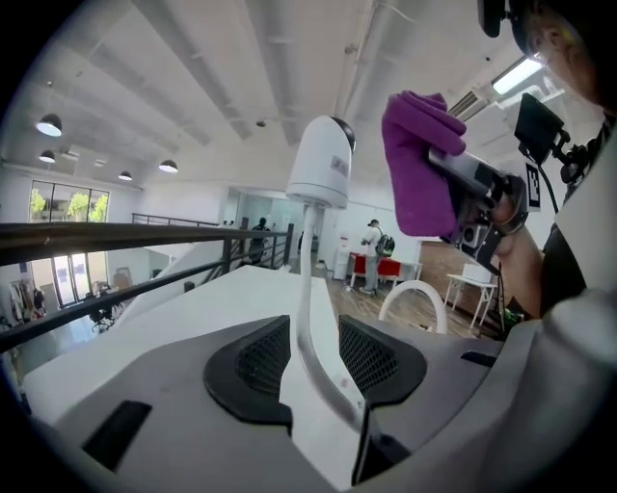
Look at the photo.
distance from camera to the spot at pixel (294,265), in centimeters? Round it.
Somewhere near 482cm.
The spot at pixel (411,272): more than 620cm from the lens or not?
no
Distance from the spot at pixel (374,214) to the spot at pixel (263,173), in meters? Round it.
I'd say 3.57m.
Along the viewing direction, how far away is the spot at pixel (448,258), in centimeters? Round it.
Estimated at 278cm.
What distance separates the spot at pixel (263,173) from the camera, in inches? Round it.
Depth: 161in.
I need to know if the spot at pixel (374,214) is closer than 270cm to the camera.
no
